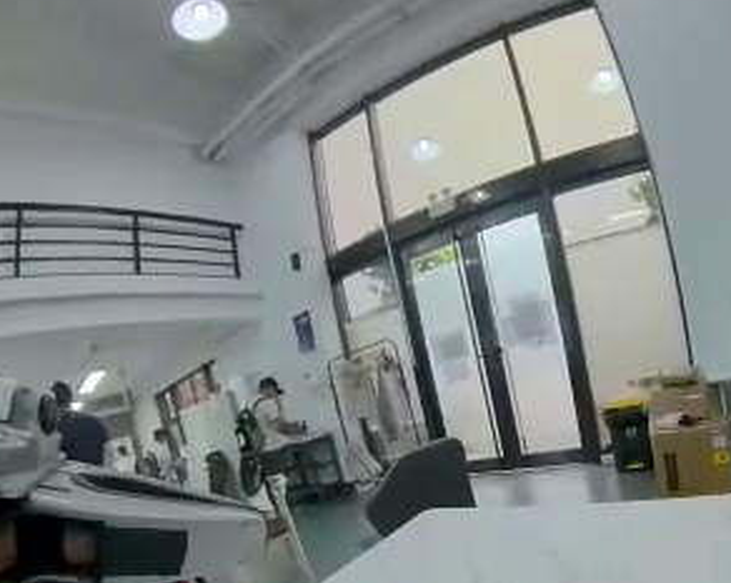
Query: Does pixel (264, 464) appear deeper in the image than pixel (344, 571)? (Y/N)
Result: Y
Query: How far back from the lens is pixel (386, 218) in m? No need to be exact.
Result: 4.0 m
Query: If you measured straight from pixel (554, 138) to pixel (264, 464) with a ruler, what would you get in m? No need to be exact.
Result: 4.1 m
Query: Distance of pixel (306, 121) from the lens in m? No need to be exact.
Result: 4.7 m
